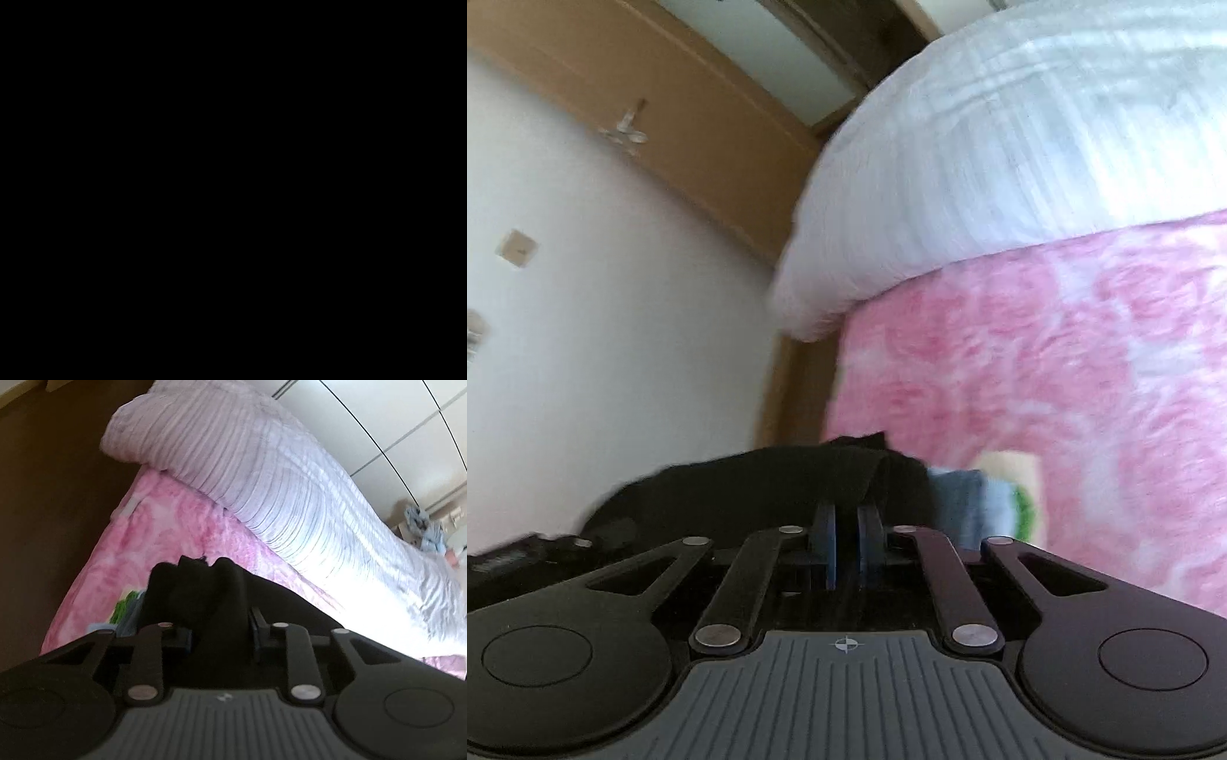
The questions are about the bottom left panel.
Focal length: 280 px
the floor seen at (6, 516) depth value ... 27.3 in
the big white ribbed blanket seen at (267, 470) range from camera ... 22.4 in
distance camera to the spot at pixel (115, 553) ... 15.8 in
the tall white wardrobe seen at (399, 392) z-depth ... 56.2 in
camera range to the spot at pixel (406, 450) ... 70.1 in
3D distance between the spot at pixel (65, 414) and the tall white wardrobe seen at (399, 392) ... 82.9 in
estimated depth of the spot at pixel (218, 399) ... 22.6 in
